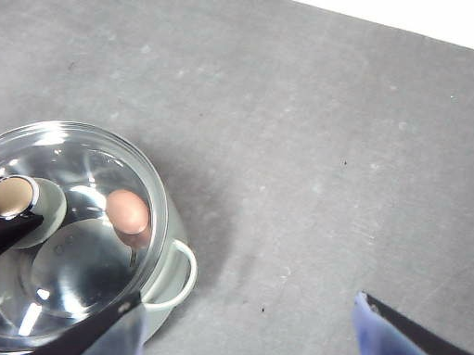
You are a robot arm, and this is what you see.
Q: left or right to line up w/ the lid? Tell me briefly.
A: Left for the lid.
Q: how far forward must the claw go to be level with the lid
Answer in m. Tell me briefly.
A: Roughly 0.344 m ahead of the tips.
